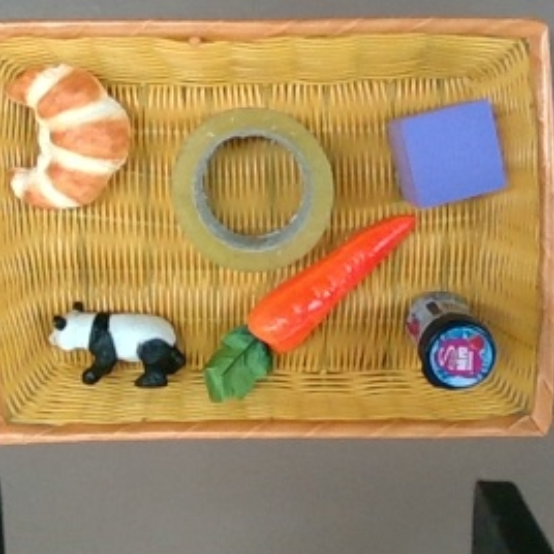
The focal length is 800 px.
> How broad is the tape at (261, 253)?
109 millimetres or so.
